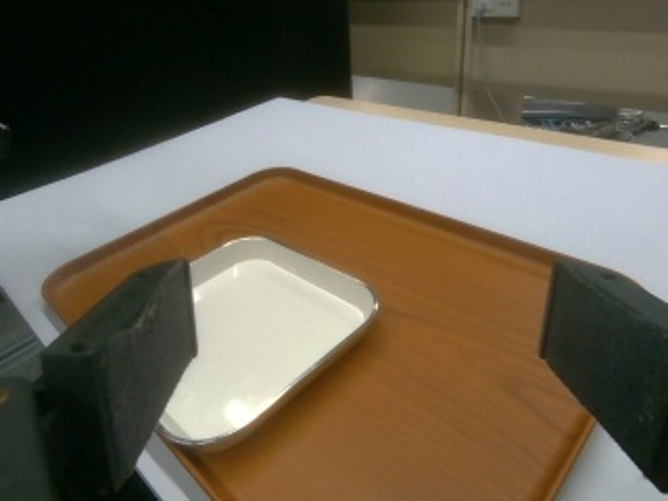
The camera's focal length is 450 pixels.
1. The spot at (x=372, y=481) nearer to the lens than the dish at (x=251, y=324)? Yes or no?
Yes
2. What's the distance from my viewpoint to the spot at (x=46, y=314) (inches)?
Around 13.2 inches.
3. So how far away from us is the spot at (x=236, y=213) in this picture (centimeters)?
It's about 43.5 centimeters away.
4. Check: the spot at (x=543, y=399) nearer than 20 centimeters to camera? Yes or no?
No
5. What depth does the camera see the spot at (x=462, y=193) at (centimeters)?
The depth is 43.3 centimeters.
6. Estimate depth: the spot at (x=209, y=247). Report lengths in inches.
About 15.5 inches.
